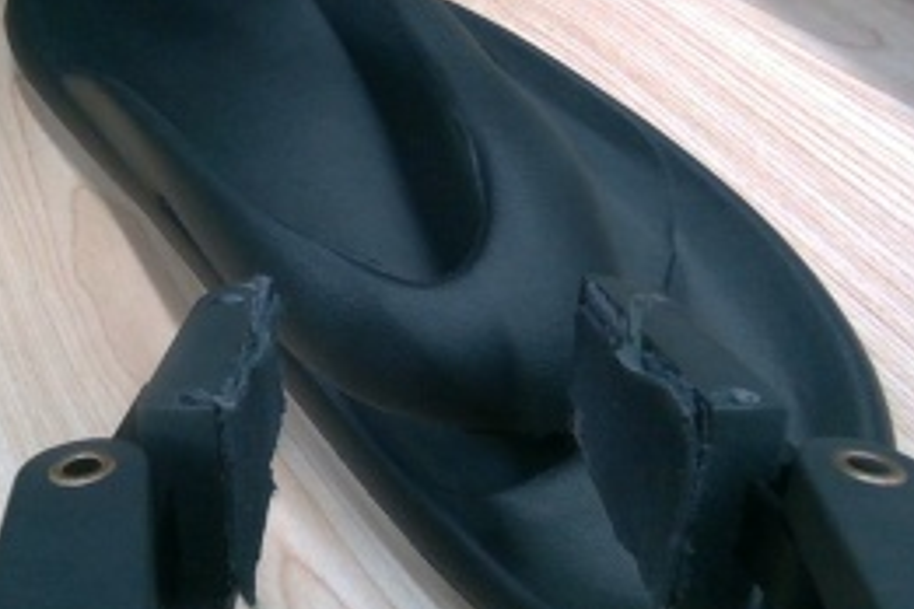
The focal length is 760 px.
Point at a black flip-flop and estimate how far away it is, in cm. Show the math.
Location: (320, 57)
Endpoints: (313, 407), (615, 105)
Apparent size = √((615 - 313)² + (407 - 105)²) = 427 px
True size ≈ 10.9 cm
Distance = focal length × true size / apparent size = 760 × 10.9 / 427 = 19.4 cm
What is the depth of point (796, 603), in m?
0.069
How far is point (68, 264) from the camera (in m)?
0.213
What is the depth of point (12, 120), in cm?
24.4
